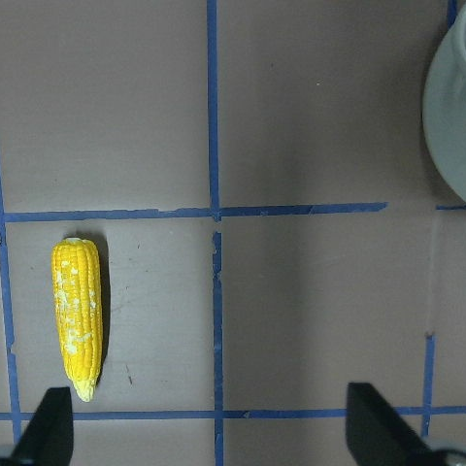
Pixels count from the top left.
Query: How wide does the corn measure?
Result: 4.7 cm.
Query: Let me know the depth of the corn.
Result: 45.3 cm.
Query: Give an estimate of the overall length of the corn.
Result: 18.3 cm.
